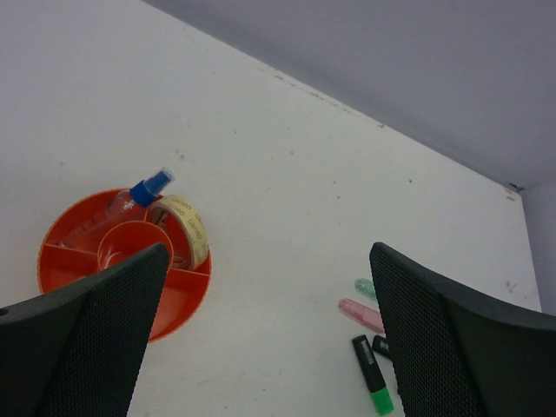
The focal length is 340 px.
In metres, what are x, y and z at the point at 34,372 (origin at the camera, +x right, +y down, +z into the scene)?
(-0.053, 0.034, 0.072)

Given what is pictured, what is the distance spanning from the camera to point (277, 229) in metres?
0.502

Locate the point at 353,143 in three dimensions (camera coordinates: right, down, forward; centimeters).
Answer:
(13.1, -12.7, 63.7)

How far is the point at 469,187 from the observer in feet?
2.488

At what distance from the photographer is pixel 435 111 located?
0.690 metres

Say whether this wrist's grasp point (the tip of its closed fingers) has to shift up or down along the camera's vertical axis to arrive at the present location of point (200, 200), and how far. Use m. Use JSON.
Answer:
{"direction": "up", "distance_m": 0.039}

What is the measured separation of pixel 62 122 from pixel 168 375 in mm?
333

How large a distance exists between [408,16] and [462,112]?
0.252m

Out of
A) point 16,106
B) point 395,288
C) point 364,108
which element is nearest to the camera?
point 395,288

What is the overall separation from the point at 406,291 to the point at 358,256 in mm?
452

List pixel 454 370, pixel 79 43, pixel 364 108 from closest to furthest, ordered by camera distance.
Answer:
pixel 454 370 < pixel 79 43 < pixel 364 108

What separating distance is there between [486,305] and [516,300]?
2.546 ft

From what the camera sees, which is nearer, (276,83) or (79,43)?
(79,43)

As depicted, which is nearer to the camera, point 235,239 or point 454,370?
point 454,370

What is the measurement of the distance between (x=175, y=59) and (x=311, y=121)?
0.807 ft

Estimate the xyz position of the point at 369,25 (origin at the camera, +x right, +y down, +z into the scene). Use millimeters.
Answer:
(141, -302, 547)

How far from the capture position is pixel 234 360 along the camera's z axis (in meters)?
0.412

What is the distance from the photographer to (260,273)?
466 mm

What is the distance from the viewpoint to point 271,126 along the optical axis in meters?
0.564

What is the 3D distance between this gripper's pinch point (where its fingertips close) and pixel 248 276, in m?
0.318

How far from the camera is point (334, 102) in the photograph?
65.5 cm

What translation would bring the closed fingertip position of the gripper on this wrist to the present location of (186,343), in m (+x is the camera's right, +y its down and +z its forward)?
(-0.106, 0.131, 0.246)

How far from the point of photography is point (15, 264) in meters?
0.349

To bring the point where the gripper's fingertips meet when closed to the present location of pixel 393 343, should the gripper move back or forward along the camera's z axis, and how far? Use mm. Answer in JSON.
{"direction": "back", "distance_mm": 25}

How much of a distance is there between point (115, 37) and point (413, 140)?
60.0cm

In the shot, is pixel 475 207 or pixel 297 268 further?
pixel 475 207

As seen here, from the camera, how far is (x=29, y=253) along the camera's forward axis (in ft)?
1.175
